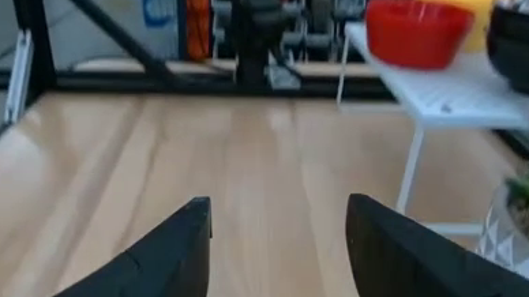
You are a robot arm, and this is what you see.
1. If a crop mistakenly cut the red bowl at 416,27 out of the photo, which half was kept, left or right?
left
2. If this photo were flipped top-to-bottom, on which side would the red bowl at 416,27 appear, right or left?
right
